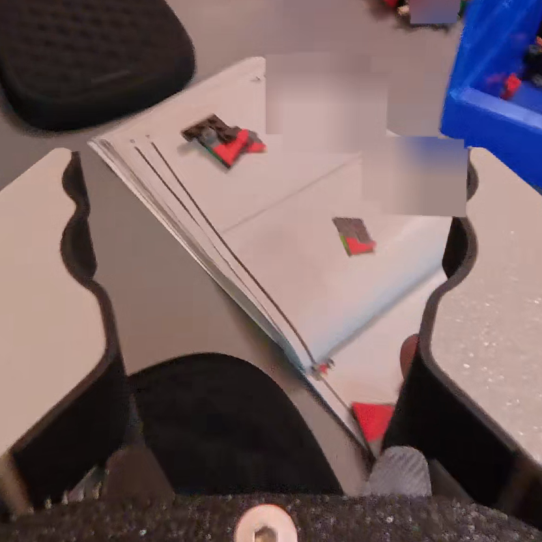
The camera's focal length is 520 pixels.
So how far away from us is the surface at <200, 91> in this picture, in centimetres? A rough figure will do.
33

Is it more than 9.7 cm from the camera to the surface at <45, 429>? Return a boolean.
False

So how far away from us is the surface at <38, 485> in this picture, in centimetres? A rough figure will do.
7

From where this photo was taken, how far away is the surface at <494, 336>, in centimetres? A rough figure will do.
8

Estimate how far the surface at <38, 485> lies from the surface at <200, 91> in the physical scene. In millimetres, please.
298

